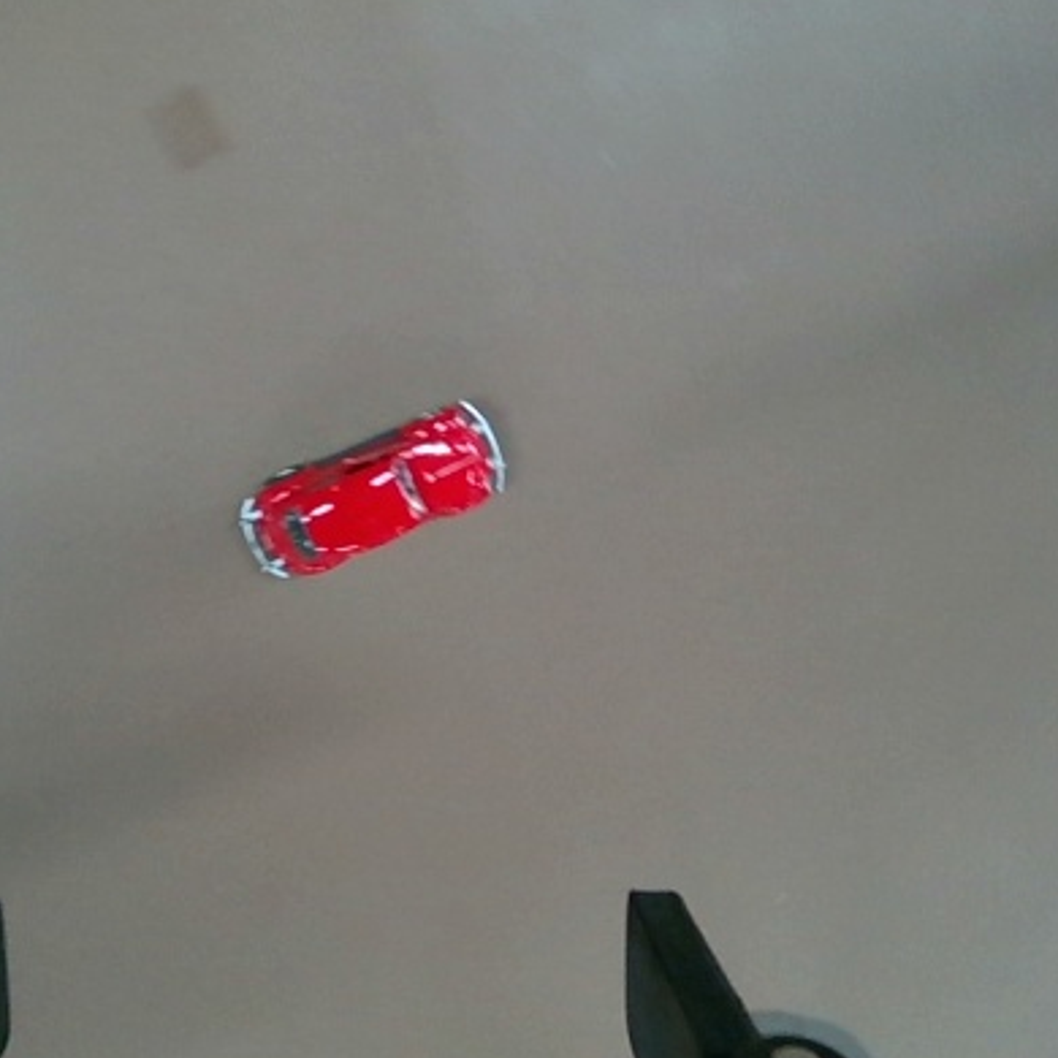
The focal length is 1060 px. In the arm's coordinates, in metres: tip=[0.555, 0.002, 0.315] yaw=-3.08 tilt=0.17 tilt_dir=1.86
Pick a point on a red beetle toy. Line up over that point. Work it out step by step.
Red beetle toy: pixel (321, 514)
Spot straight below the gripper: (334, 490)
Error right in the picture ≈ -0.006 m
Error up in the picture ≈ -0.010 m
Picture right, in the arm's axes = (cos(yaw), sin(yaw)) = (cos(-3.08), sin(-3.08)) = (-0.998, -0.062)
Picture up, in the arm's axes = (-sin(yaw), cos(yaw)) = (0.062, -0.998)
Move = error right × picture right + error up × picture up = -0.006 × (-0.998, -0.062) + (-0.010) × (0.062, -0.998) = (0.005, 0.010) m
New position = tip + move = (0.555, 0.002) + (0.005, 0.010) = (0.560, 0.012) m
Length of the move = √(0.005² + 0.010²) = 0.011 m
Lined up to begin with (within 0.02 m)? 0.011 < 0.02, so yes
